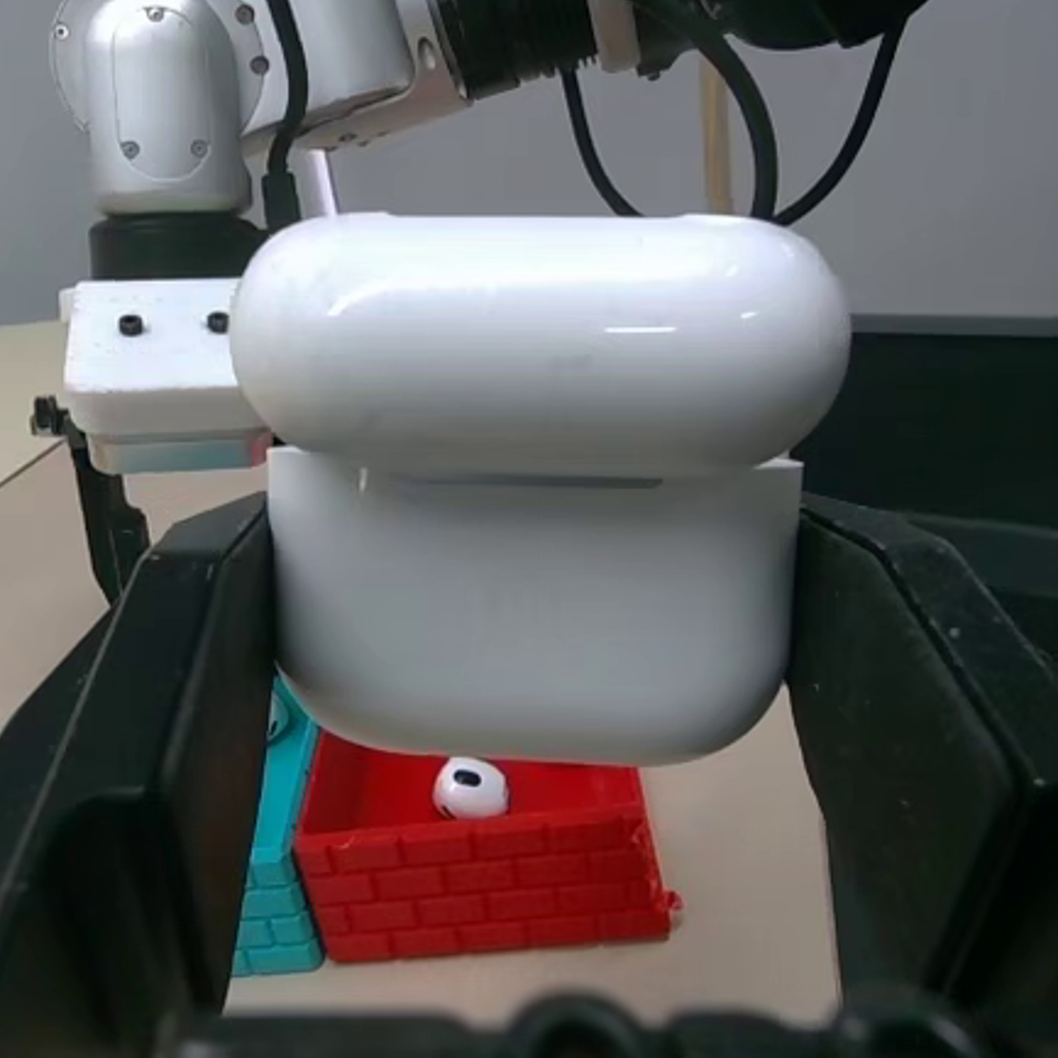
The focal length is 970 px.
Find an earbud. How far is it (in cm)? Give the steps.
Pixel: (472, 788)
Opposite edges: (436, 789), (507, 789)
Apparent size = 507 − 436 = 71 px
True size ≈ 1.7 cm
Depth = focal length × true size / apparent size = 970 × 1.7 / 71 = 23.2 cm
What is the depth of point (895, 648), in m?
0.07
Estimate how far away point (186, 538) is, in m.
0.09
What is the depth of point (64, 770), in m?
0.06
